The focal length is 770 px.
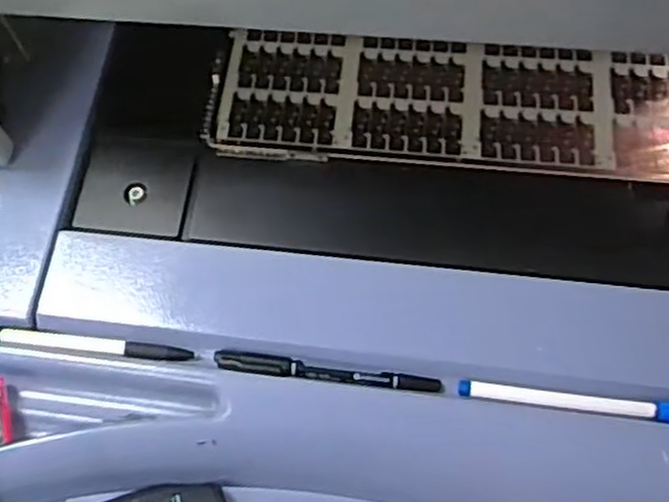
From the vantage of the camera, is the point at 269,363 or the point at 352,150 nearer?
the point at 269,363

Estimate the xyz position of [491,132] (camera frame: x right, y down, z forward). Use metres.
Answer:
(0.109, -0.083, 0.544)

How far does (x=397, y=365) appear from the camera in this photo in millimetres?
483

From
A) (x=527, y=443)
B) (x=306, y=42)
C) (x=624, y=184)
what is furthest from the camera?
(x=306, y=42)

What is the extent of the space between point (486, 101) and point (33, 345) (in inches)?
13.93

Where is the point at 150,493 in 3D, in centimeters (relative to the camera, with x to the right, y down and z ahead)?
(-11.7, 15.3, 48.4)

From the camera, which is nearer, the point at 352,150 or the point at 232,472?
the point at 232,472

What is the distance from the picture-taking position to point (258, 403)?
1.569 ft

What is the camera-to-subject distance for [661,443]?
1.509ft

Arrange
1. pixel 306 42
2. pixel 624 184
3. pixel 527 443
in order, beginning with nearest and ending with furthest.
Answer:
pixel 527 443
pixel 624 184
pixel 306 42

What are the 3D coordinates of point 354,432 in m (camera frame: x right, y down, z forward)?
(0.012, 0.111, 0.480)

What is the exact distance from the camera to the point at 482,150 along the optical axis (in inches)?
21.20

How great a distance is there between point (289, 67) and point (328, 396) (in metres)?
0.25

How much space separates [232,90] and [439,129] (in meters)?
0.15

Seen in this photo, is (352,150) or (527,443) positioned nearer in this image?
(527,443)

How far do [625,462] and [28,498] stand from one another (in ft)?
1.20

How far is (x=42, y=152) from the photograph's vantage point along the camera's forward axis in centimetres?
54.4

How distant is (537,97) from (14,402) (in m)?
0.41

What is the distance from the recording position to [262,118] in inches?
21.75

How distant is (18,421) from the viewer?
1.590ft

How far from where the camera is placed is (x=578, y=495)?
1.554ft

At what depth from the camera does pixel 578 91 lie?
1.826ft

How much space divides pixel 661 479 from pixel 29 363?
15.55 inches
